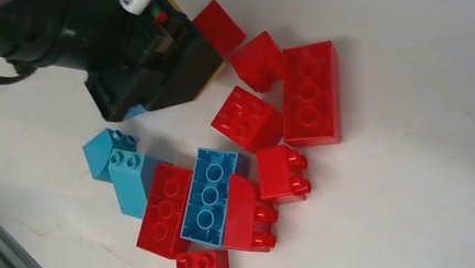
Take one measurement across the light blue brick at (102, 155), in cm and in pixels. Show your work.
Real size ~ 3.9 cm
Opposite edges: (90, 171), (121, 133)
Size in pixels = sqrt((121 - 90)**2 + (171 - 133)**2) = 49 px
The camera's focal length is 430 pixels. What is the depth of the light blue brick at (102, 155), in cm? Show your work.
Distance from the camera = focal length * real size / size in pixels = 430 * 3.9 / 49 = 34.2 cm
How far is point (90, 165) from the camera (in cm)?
34.5
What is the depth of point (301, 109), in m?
0.28
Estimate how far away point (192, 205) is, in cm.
29.9
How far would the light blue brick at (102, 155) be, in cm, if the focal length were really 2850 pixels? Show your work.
Distance from the camera = focal length * real size / size in pixels = 2850 * 3.9 / 49 = 226.8 cm
